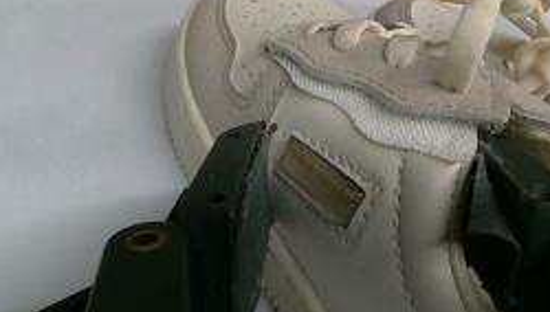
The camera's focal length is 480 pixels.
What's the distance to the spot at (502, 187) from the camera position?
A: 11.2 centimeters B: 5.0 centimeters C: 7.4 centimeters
C
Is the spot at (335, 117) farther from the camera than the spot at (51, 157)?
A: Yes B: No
B
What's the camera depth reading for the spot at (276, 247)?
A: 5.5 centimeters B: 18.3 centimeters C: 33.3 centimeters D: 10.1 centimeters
D
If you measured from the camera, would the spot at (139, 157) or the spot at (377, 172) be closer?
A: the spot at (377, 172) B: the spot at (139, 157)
A
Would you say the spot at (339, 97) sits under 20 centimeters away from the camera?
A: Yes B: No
A
